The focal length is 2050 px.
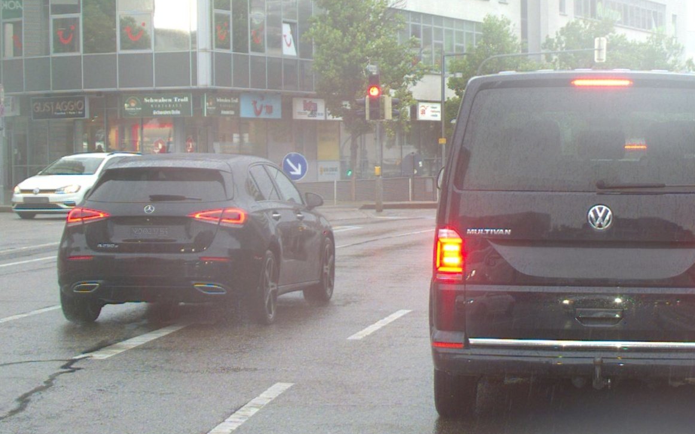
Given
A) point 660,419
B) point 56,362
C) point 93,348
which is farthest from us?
point 93,348

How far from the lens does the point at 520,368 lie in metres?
10.7

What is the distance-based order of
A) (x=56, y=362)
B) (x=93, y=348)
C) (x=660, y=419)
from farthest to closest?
1. (x=93, y=348)
2. (x=56, y=362)
3. (x=660, y=419)

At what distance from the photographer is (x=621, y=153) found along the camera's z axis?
34.8 ft

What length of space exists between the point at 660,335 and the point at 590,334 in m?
0.37

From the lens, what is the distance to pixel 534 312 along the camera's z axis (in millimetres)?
10657

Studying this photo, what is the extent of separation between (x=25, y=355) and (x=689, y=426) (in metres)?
7.27

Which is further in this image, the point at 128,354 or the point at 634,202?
the point at 128,354

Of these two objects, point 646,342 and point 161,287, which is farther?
point 161,287

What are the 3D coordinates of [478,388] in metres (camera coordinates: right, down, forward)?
(0.69, 0.90, 10.78)

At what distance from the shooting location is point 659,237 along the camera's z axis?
34.7 feet

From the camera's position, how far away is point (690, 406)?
1052 cm

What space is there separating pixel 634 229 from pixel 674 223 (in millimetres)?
214

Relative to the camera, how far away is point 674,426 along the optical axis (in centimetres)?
1068

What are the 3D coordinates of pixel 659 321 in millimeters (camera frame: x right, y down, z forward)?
(1612, 540, 10547)

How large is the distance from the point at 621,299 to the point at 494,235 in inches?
29.1

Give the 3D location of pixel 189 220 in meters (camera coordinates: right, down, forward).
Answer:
(-1.26, 0.03, 16.54)

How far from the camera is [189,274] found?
16.5m

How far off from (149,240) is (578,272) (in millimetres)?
6628

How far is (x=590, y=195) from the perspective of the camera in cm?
1059

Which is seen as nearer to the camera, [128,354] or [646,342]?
[646,342]

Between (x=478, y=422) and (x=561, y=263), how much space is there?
1.03 meters

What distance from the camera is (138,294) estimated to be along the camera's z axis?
16690 millimetres
